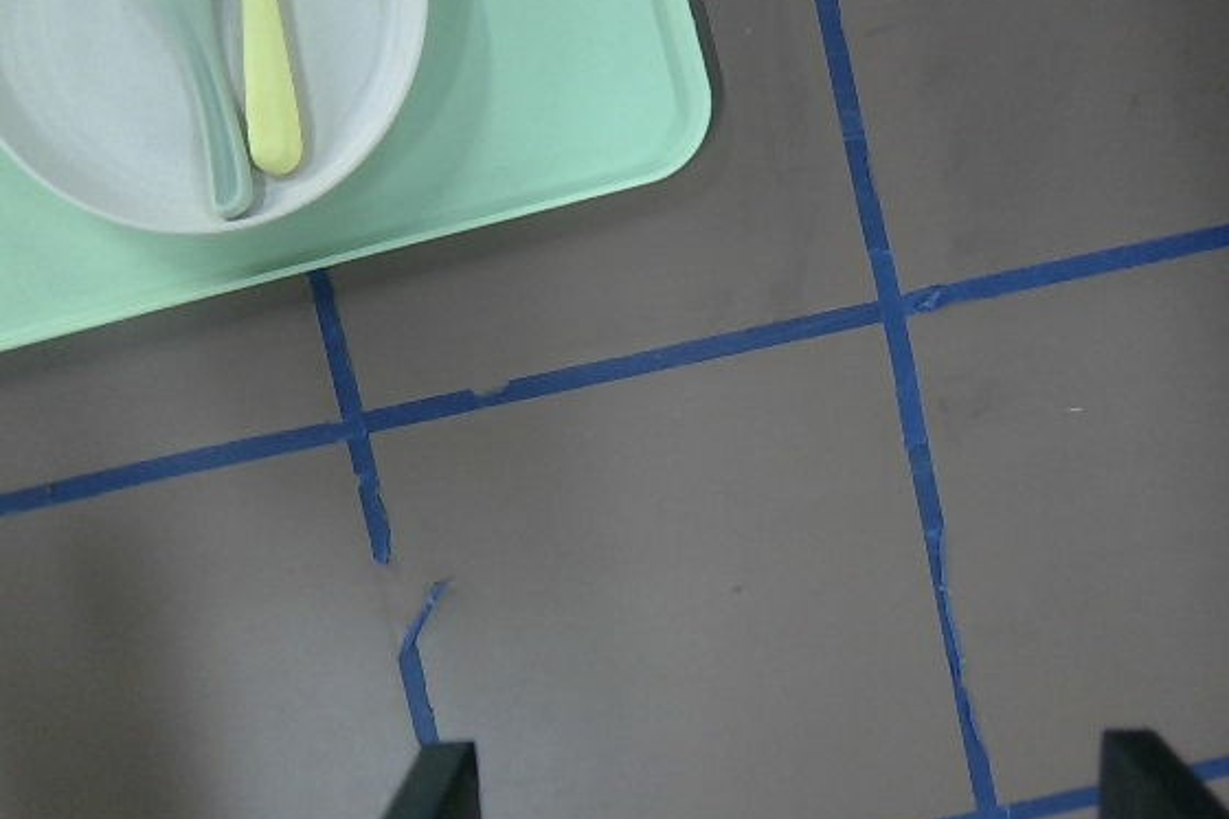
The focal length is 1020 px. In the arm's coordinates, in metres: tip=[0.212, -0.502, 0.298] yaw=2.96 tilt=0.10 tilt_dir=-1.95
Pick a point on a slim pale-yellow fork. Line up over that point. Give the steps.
Slim pale-yellow fork: pixel (266, 64)
Where the gripper would land: (727, 520)
Gap right in the picture: about -0.189 m
Gap up in the picture: about 0.200 m
Picture right, in the arm's axes = (cos(yaw), sin(yaw)) = (cos(2.96), sin(2.96)) = (-0.984, 0.181)
Picture up, in the arm's axes = (-sin(yaw), cos(yaw)) = (-0.181, -0.984)
Move = gap right * picture right + gap up * picture up = -0.189 * (-0.984, 0.181) + 0.200 * (-0.181, -0.984) = (0.150, -0.231) m
Goal = tip + move = (0.212, -0.502) + (0.150, -0.231) = (0.362, -0.733) m
Distance to move = sqrt(0.150^2 + (-0.231)^2) = 0.275 m
Already lined up (within 0.02 m)? 0.275 >= 0.02, so no
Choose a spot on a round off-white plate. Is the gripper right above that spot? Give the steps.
Round off-white plate: pixel (95, 97)
Where the gripper would land: (727, 520)
Gap right in the picture: about -0.267 m
Gap up in the picture: about 0.191 m
Picture right, in the arm's axes = (cos(yaw), sin(yaw)) = (cos(2.96), sin(2.96)) = (-0.984, 0.181)
Picture up, in the arm's axes = (-sin(yaw), cos(yaw)) = (-0.181, -0.984)
Move = gap right * picture right + gap up * picture up = -0.267 * (-0.984, 0.181) + 0.191 * (-0.181, -0.984) = (0.228, -0.236) m
Goal = tip + move = (0.212, -0.502) + (0.228, -0.236) = (0.440, -0.738) m
Distance to move = sqrt(0.228^2 + (-0.236)^2) = 0.328 m
Lined up (within 0.02 m)? 0.328 >= 0.02, so no
